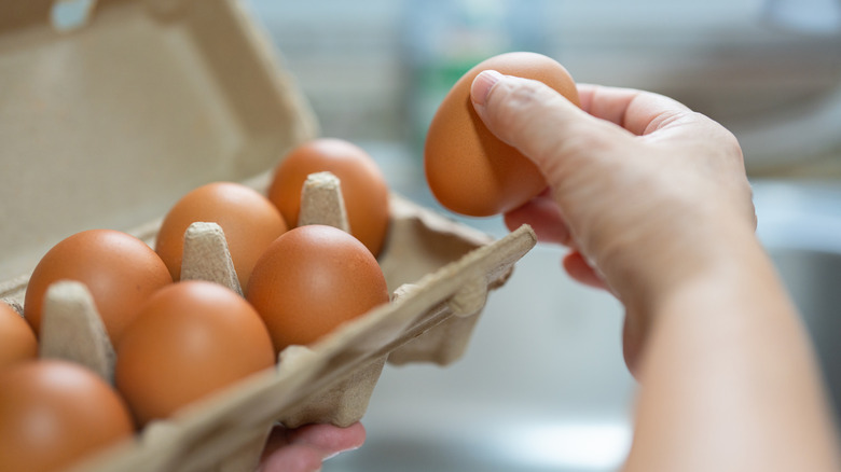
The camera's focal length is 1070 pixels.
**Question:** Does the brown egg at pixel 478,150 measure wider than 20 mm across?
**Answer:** Yes.

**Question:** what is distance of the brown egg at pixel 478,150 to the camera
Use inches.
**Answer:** 13.2 in.

